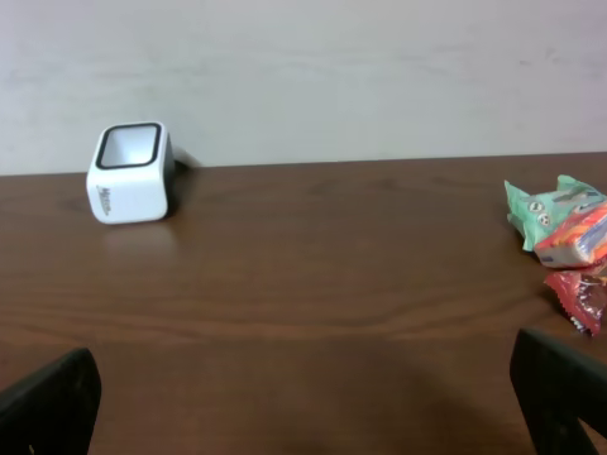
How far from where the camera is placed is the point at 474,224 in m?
0.462

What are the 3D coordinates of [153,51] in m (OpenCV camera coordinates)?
(-0.201, -0.237, 0.543)

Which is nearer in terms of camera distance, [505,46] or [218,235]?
[218,235]

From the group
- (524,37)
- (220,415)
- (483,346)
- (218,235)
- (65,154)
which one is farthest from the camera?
(65,154)

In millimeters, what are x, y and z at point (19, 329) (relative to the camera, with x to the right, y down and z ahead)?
(-243, 87, 343)

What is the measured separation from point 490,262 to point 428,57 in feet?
0.946

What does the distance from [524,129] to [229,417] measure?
552 millimetres

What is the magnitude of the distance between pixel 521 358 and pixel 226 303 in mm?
297

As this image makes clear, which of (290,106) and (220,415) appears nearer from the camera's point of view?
(220,415)

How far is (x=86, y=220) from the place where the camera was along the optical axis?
1.629 feet

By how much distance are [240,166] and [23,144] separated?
332 mm

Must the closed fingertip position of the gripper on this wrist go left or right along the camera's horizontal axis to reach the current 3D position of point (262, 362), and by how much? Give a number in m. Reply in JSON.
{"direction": "left", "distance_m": 0.028}

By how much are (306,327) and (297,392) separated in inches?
2.40

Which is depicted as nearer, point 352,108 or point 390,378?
point 390,378

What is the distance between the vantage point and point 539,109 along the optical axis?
0.573 m

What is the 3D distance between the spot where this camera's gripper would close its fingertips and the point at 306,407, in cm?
19.8

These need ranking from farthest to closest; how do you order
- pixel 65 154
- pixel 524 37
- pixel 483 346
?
pixel 65 154, pixel 524 37, pixel 483 346

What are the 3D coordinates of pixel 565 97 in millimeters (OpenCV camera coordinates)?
(359, -177, 564)

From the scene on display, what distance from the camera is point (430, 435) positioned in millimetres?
256

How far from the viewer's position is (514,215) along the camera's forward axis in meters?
0.419

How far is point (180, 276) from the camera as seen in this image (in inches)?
15.64

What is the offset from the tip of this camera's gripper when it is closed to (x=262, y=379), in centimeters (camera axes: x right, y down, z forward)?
(-2.7, 7.5, 19.8)

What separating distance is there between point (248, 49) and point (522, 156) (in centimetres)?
42.1

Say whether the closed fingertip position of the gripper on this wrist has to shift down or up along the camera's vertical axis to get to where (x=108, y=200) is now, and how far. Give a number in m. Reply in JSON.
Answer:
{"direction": "up", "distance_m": 0.066}

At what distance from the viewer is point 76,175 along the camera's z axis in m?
0.616

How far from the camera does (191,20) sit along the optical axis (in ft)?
1.707

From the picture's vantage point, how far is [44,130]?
0.597 meters
